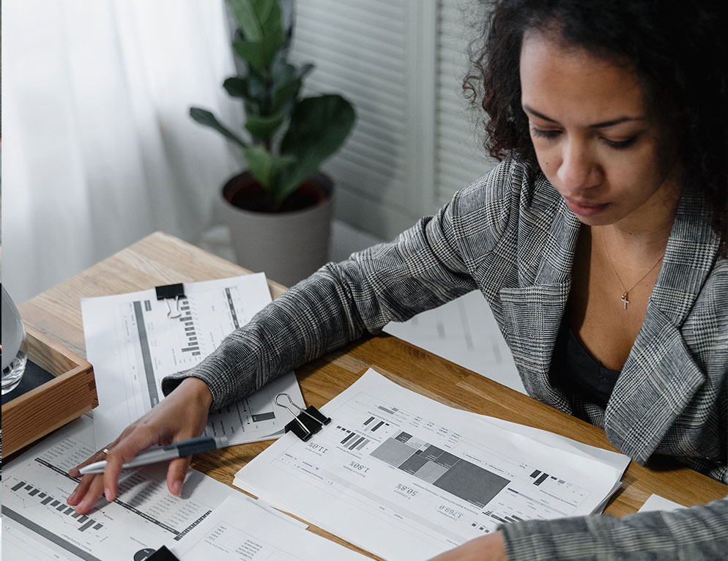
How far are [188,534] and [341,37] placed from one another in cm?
214

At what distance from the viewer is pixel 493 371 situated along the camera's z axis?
96.8 inches

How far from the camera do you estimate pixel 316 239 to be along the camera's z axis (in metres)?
2.66

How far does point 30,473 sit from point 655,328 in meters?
0.79

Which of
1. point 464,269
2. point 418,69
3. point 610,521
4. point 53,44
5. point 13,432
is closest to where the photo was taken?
point 610,521

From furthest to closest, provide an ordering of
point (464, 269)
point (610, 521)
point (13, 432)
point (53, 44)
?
point (53, 44) → point (464, 269) → point (13, 432) → point (610, 521)

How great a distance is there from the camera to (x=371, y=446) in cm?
105

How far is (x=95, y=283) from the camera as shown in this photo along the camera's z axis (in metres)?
1.38

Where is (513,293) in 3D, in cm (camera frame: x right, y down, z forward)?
(21, 2, 121)

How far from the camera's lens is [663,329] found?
3.44 ft

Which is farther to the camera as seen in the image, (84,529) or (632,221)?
(632,221)

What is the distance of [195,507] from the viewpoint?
3.21 ft

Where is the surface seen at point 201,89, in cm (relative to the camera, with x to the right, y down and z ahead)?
(-51, -60, 269)

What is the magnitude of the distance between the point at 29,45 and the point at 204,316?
1.24m

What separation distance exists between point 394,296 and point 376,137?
65.5 inches

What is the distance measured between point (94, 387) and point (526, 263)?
613 millimetres

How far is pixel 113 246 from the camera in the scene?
261cm

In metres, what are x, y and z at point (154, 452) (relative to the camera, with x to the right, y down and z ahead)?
(-0.25, 0.21, 1.02)

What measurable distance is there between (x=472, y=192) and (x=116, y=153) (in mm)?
1558

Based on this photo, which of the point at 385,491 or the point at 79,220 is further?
the point at 79,220

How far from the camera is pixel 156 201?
2723mm

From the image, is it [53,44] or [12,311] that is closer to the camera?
[12,311]

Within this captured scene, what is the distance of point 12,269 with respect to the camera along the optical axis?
7.73 feet
